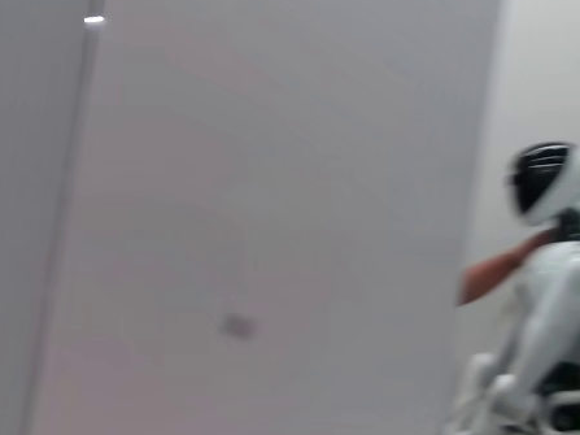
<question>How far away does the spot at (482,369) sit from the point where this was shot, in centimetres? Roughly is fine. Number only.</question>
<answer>213</answer>
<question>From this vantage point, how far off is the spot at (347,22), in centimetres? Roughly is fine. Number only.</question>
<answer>77</answer>
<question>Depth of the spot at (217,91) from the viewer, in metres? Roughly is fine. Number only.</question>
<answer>0.78</answer>
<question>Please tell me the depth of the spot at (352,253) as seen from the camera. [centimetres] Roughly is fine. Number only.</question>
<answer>76</answer>
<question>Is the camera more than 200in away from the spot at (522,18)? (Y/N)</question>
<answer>N</answer>
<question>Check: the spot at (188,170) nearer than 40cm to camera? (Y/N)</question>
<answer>N</answer>
